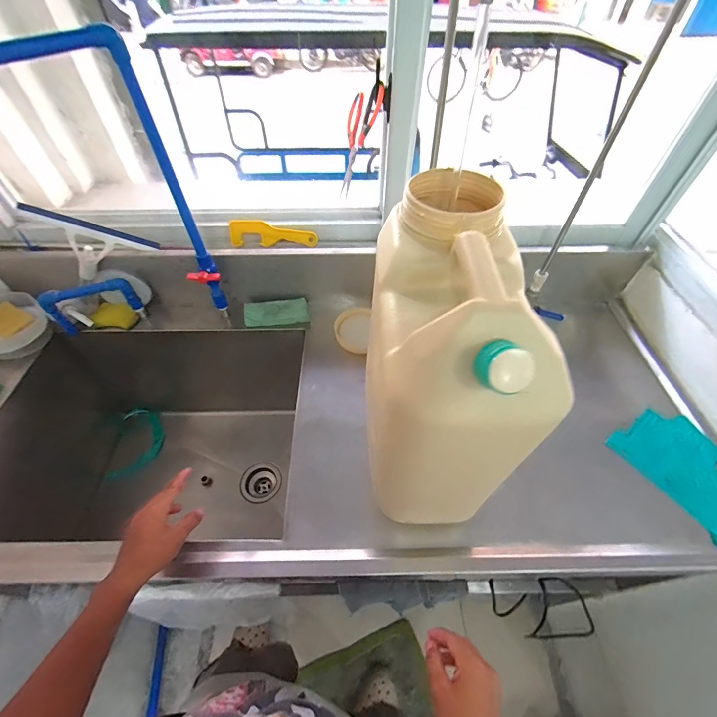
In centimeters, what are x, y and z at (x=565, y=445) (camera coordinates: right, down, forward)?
(41.1, 17.3, 70.4)

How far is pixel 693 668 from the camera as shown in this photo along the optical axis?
27.95 inches

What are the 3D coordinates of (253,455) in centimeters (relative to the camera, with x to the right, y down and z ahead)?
(-33.3, 30.8, 112.6)

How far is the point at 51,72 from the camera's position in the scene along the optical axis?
842 mm

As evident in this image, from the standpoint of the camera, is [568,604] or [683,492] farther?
[568,604]

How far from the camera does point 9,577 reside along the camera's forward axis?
530mm

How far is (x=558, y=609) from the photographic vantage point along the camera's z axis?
1.084 metres

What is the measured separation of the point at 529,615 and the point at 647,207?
123.2 centimetres

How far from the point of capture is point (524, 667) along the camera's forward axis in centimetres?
109.4

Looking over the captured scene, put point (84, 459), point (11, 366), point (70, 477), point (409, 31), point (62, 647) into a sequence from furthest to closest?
point (84, 459)
point (70, 477)
point (11, 366)
point (409, 31)
point (62, 647)

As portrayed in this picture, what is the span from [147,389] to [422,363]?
107.4cm

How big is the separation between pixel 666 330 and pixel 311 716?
0.955 m

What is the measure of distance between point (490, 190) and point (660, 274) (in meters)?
0.637

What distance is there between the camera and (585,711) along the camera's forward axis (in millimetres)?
1013

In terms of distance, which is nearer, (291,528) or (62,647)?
(62,647)

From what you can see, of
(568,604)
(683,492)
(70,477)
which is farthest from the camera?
(568,604)

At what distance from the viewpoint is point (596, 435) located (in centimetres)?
69.0

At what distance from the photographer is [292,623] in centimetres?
111.4

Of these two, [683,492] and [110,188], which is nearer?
[683,492]

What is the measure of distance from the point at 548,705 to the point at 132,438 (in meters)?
1.471

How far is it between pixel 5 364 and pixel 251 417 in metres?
0.579

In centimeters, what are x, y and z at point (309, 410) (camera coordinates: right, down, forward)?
(-9.8, 10.4, 71.7)

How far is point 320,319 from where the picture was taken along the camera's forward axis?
0.885m
